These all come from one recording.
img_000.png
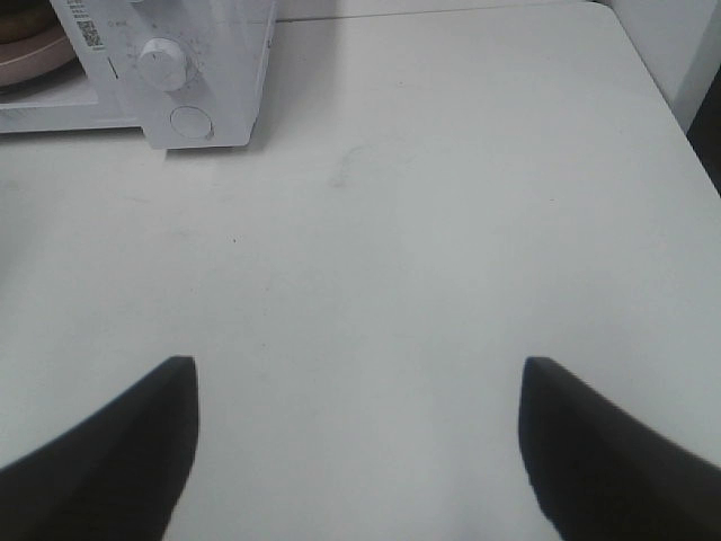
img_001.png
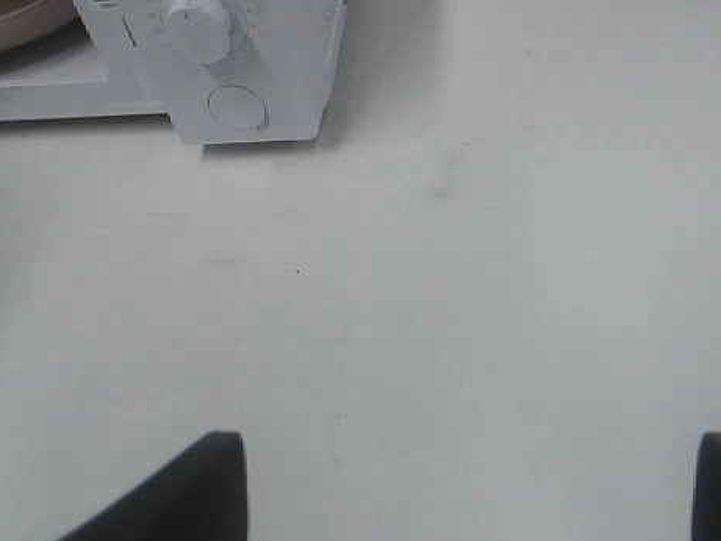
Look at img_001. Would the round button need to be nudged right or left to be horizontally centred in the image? Right.
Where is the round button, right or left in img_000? Left.
